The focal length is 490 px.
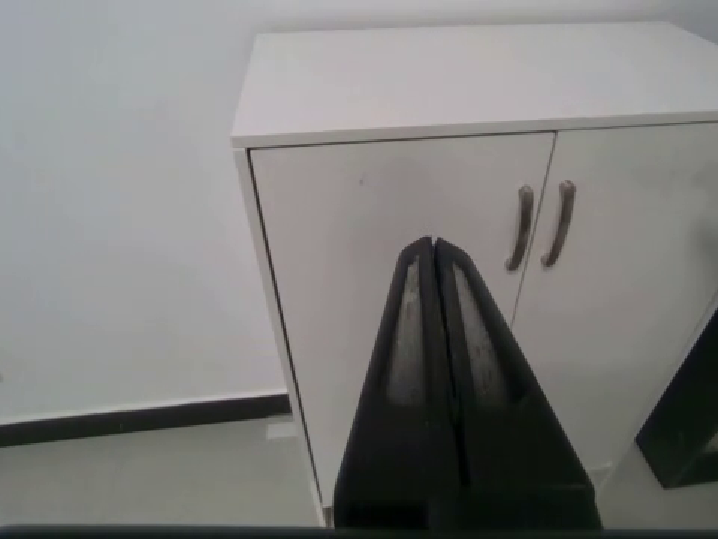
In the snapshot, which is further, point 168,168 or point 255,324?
point 255,324

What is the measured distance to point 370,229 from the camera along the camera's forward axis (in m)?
0.391

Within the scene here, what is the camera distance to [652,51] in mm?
462

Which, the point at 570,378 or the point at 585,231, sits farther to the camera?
the point at 570,378

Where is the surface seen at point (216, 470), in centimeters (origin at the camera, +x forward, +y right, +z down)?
(89.3, -25.6, 36.2)

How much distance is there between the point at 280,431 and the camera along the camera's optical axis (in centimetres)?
94.0

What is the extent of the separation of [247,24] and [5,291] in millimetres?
516

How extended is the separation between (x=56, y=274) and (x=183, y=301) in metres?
0.169

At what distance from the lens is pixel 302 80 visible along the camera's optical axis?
1.330 feet

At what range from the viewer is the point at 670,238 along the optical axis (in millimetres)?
438

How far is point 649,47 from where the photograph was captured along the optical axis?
47.6cm

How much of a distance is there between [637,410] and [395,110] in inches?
21.49

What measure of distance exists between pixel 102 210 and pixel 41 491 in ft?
1.852

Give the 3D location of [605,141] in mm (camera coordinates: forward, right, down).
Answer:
(363, 189, -98)

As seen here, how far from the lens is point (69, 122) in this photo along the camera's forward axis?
581 millimetres

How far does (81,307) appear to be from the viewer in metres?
0.755

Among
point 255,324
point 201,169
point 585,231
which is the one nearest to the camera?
point 585,231

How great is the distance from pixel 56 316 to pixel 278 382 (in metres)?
0.366

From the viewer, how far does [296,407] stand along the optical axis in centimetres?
52.7

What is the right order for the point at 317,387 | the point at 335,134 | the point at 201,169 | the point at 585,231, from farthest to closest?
the point at 201,169 → the point at 317,387 → the point at 585,231 → the point at 335,134

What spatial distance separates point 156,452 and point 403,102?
0.825m

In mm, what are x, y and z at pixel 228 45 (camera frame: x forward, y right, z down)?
(542, -141, -242)
